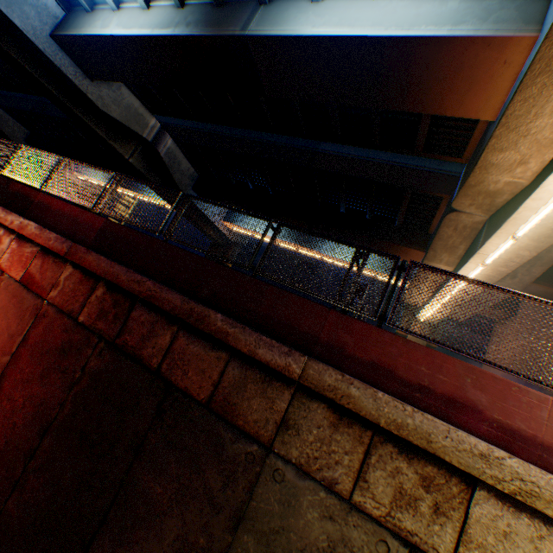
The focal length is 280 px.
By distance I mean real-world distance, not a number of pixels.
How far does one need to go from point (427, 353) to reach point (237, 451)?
3.21 meters

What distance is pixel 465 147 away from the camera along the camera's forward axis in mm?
10445

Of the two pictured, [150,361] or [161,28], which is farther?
[161,28]

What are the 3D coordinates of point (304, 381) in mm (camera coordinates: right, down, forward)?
(414, 1547, 4074)

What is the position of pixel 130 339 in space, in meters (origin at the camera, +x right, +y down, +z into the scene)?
(-2.83, 1.22, 5.37)

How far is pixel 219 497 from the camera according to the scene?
409 cm

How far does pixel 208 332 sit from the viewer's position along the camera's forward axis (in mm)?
4773

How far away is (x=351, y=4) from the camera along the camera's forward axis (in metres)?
7.36

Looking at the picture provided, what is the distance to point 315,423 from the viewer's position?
4.00m

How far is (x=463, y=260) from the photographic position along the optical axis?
488 inches

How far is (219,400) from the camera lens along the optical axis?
451cm

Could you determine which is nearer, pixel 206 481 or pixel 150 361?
pixel 206 481

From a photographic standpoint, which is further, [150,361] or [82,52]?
[82,52]

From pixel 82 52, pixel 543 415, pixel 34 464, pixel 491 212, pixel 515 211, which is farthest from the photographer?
pixel 82 52

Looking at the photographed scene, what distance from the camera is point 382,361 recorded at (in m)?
4.20

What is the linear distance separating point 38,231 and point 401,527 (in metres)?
9.35

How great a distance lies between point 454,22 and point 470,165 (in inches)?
166

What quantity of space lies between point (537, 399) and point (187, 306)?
5.30 meters

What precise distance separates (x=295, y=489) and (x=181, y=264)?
14.5 ft

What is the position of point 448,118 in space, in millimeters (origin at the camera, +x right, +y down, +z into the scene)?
(6079, -5561, 9750)

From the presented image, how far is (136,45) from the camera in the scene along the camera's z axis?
34.6 ft

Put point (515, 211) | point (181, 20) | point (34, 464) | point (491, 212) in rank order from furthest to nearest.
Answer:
point (491, 212), point (181, 20), point (515, 211), point (34, 464)

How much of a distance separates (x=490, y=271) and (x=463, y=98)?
747cm
